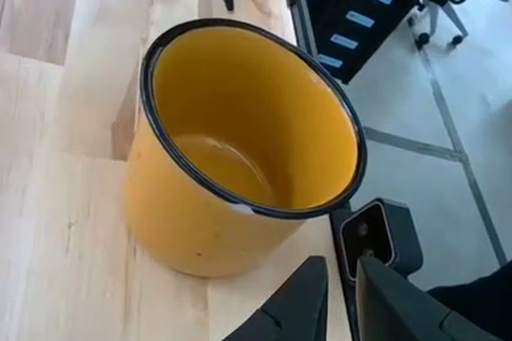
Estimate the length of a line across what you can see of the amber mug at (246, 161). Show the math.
Physical size ≈ 13.2 cm
Edge pixels: (231, 275), (265, 31)
Size in pixels = √((265 − 231)² + (275 − 31)²) = 246 px
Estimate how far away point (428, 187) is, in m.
1.946
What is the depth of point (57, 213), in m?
0.222
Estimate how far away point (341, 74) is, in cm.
71.6
